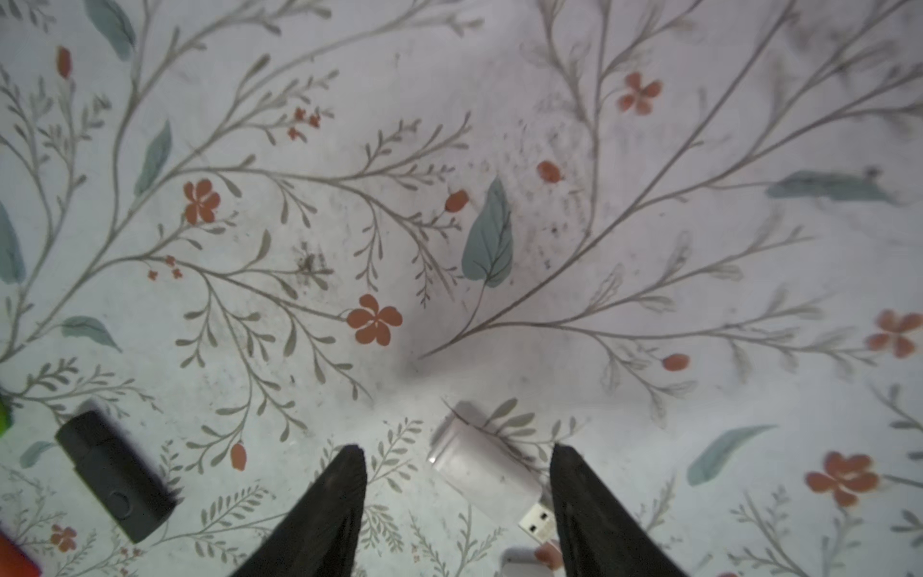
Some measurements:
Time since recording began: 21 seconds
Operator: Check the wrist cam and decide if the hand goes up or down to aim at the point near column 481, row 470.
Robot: down
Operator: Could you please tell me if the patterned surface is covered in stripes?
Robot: No, it has a pattern of flowers and leafy branches.
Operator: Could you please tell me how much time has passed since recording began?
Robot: 21 seconds
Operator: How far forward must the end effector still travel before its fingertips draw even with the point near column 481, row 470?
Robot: around 1.5 cm
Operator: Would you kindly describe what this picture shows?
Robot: A gripper with two dark fingers is over a white surface patterned with leafy branches and orange-red flowers, with a white USB stick between the fingers and a small black stick-shaped object to the left.
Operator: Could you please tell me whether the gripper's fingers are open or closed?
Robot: The gripper's fingers are open.
